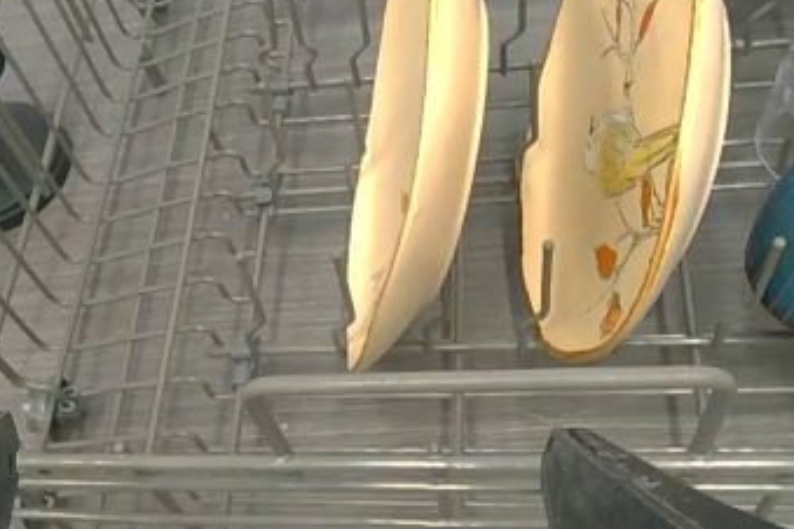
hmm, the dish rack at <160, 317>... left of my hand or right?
Easy: left.
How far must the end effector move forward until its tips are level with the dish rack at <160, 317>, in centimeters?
I'd say 27.3 centimeters.
